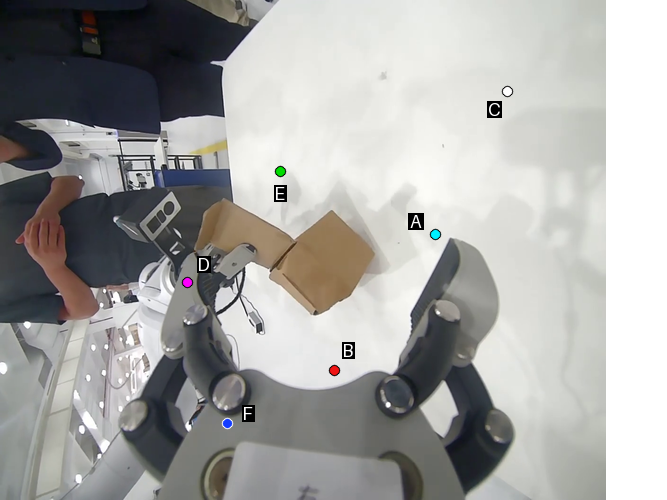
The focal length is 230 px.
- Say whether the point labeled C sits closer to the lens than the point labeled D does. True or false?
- false
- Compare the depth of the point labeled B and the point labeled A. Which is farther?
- the point labeled B
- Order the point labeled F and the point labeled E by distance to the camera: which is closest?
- the point labeled F
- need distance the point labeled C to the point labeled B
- 452 millimeters
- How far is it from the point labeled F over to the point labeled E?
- 426 millimeters
